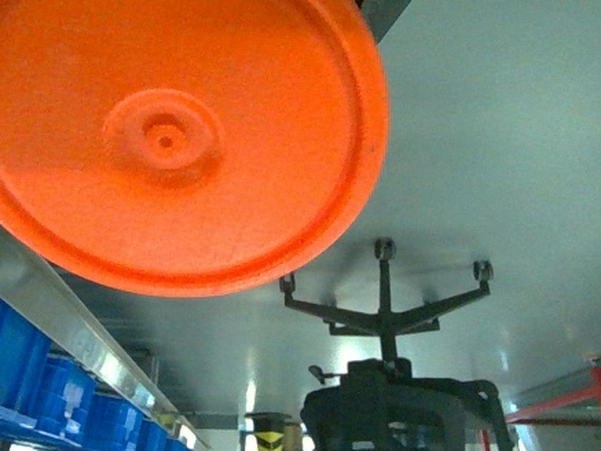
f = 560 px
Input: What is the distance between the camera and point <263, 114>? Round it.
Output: About 6 cm.
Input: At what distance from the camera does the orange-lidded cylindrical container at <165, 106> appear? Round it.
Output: About 6 cm.
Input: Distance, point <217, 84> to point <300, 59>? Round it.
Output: About 1 cm.
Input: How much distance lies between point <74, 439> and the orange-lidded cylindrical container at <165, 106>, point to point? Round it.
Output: About 148 cm.
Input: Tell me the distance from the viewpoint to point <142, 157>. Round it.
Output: About 6 cm.
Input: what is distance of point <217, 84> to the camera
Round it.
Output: About 6 cm.
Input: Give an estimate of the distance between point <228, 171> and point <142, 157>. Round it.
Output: About 1 cm.
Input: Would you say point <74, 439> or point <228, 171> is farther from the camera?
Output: Point <74, 439>.
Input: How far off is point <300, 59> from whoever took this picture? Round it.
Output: About 6 cm.
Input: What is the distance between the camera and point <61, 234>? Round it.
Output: About 6 cm.
